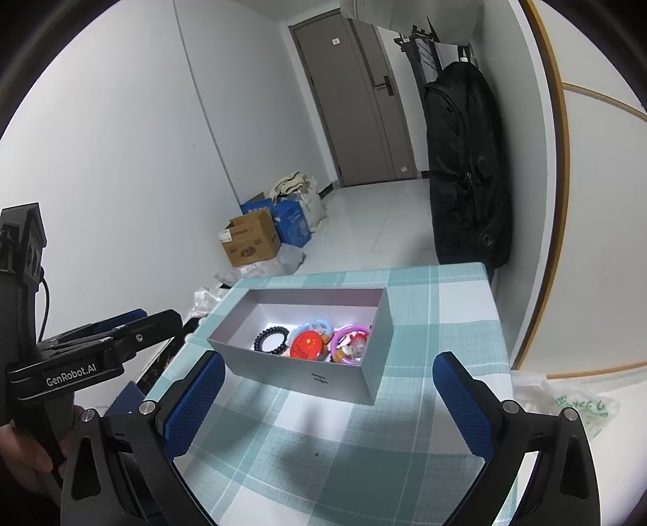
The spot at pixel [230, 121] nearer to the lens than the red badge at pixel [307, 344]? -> no
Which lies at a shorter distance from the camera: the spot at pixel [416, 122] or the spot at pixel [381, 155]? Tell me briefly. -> The spot at pixel [416, 122], it seems.
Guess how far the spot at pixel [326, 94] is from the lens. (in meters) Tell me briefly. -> Somewhere near 1.99 m.
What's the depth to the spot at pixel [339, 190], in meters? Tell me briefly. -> About 2.53 m.
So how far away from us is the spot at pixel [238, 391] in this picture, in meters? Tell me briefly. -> Depth: 0.25 m.
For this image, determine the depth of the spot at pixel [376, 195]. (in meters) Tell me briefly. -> I'd estimate 2.09 m.
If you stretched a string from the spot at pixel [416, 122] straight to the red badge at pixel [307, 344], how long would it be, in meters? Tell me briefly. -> Roughly 2.38 m in a straight line.
